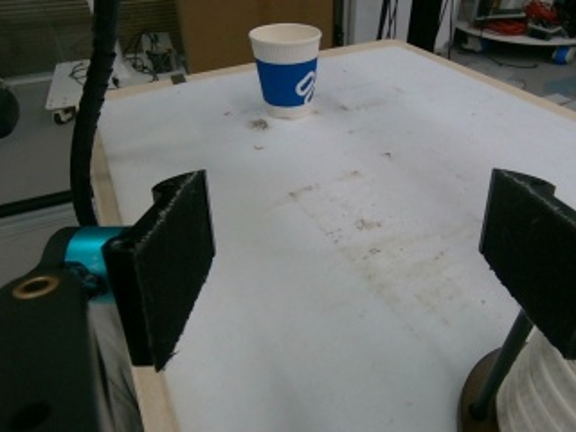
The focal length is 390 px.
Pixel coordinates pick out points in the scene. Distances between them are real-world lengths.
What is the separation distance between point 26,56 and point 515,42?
3.17 meters

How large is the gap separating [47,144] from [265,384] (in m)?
2.10

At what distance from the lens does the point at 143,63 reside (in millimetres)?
2235

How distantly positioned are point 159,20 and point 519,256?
8.271 feet

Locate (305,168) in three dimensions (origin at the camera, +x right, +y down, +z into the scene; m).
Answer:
(0.018, -0.047, 0.390)

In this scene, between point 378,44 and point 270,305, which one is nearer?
point 270,305

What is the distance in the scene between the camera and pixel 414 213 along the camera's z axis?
32.8 cm

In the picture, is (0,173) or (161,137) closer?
(161,137)

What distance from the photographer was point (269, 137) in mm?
440

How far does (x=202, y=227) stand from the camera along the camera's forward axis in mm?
106

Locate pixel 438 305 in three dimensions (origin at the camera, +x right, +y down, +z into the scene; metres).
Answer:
(0.100, 0.059, 0.254)

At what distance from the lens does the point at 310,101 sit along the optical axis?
480 mm

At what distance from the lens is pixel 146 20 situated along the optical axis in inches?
86.81

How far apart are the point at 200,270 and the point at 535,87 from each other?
2.77m

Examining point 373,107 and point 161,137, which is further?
point 373,107

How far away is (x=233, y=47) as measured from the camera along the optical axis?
1.90 m

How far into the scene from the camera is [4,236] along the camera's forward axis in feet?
4.56

